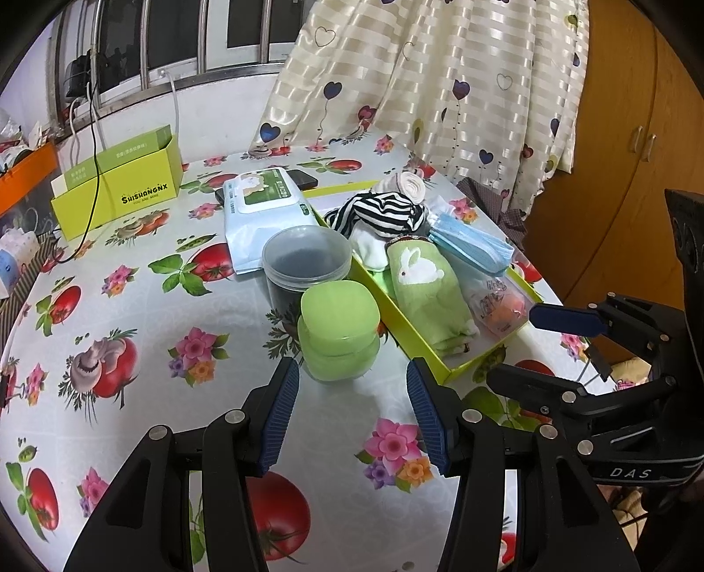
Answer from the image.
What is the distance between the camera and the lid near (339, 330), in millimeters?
157 millimeters from the camera.
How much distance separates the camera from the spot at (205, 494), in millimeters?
The depth is 44 millimeters.
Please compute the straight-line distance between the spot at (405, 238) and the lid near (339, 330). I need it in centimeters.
The distance is about 13.0 centimeters.
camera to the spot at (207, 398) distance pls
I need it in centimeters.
It's roughly 17.3 centimeters from the lens.
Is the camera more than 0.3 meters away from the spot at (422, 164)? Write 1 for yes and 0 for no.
1
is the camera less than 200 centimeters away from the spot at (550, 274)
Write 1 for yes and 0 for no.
1
